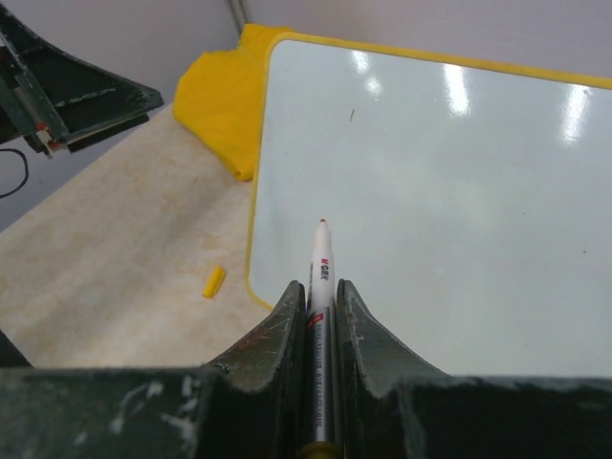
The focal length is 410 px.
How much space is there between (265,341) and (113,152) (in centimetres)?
74.7

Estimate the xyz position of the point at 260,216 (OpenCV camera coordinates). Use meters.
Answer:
(-0.047, -0.013, 0.436)

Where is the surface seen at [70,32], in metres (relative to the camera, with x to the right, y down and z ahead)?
(-0.375, -0.315, 0.684)

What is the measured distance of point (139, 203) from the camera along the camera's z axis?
64.8 centimetres

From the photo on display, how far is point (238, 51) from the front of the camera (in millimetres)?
745

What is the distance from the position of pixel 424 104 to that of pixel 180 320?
368 millimetres

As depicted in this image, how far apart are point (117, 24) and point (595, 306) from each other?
2.656 feet

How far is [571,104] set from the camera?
24.4 centimetres

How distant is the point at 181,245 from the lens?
57.5cm

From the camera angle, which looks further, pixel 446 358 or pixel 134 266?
pixel 134 266

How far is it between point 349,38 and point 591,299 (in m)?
0.67

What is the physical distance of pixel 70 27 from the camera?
0.68 meters

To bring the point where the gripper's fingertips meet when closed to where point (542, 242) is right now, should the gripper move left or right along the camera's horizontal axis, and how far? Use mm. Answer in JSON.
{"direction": "right", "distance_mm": 156}

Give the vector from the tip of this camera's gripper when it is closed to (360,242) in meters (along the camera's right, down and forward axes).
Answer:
(0.042, -0.010, 0.218)

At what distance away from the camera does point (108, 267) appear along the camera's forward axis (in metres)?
0.58

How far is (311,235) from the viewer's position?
15.76 inches

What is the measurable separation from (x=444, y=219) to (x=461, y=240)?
0.068ft

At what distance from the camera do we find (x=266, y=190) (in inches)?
16.64

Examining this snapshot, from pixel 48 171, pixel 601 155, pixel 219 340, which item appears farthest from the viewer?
pixel 48 171

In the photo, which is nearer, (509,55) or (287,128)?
(287,128)

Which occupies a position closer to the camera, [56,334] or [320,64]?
[320,64]

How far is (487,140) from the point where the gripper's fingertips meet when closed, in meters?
0.20

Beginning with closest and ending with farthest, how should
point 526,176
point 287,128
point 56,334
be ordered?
1. point 526,176
2. point 287,128
3. point 56,334

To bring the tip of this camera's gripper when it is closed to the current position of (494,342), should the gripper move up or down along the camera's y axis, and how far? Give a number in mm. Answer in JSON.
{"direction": "down", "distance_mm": 67}

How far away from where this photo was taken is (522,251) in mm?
283

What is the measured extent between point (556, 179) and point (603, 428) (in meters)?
0.27

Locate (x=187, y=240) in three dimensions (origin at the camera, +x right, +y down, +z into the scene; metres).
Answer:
(-0.161, 0.015, 0.578)
